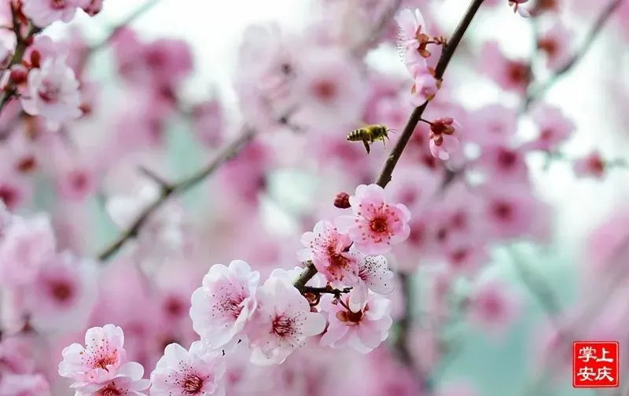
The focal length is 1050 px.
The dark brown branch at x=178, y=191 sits 45.1 centimeters from the camera.
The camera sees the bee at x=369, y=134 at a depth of 30.9 centimeters.
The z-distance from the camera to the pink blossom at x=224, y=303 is 29.3 centimeters.
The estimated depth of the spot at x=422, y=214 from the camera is 46.8 centimeters.
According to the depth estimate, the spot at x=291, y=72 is 46.4 centimeters from the camera.
